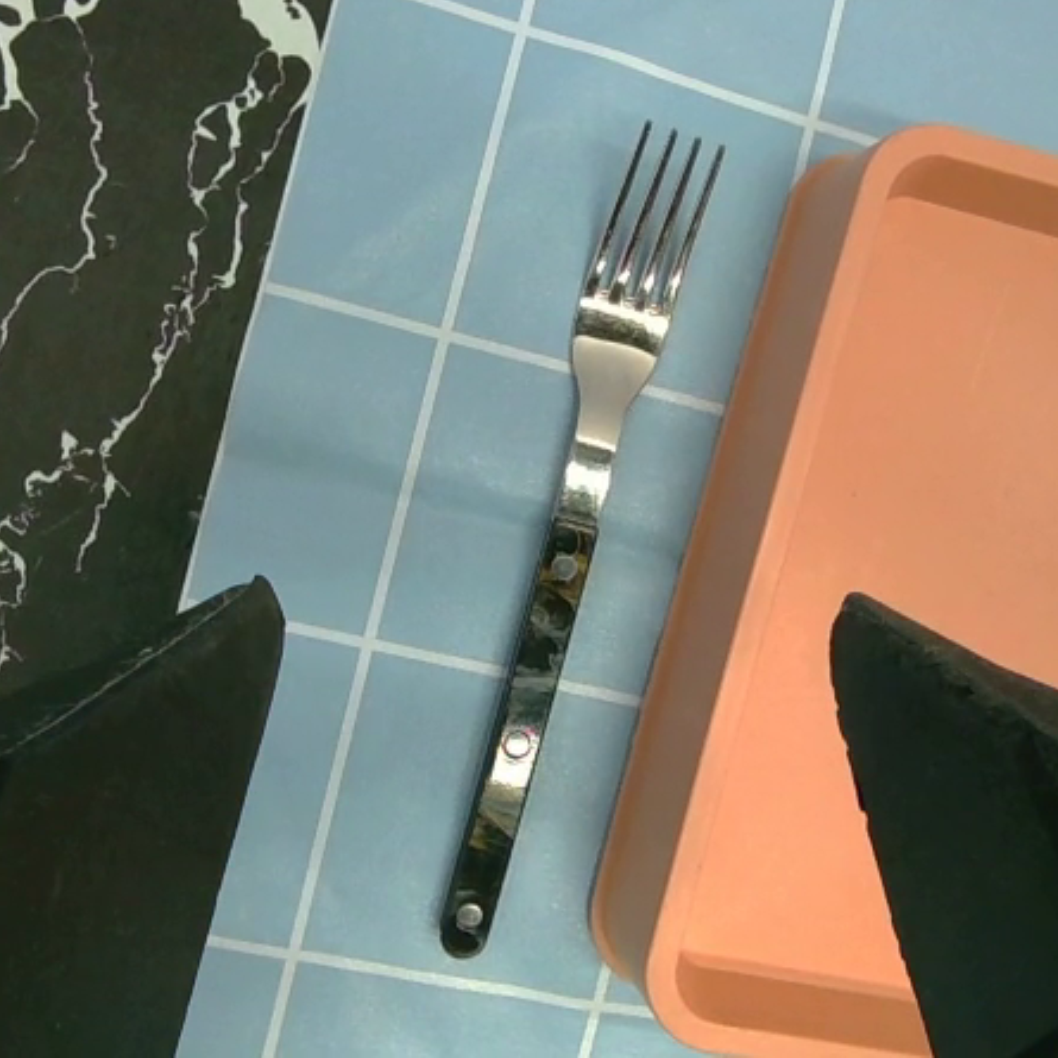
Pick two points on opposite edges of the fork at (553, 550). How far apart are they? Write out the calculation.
Actual span ≈ 21.3 cm
Endpoints: (440, 926), (677, 141)
Span in the image = sqrt((677 - 440)^2 + (926 - 141)^2) = 820 px
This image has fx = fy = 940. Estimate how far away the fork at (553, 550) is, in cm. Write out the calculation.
Distance = focal length * actual span / span in the image = 940 * 21.3 / 820 = 24.4 cm
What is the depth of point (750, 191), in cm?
24.9
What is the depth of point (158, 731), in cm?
10.7
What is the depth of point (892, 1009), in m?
0.244
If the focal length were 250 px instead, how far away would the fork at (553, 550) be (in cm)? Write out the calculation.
Distance = focal length * actual span / span in the image = 250 * 21.3 / 820 = 6.5 cm
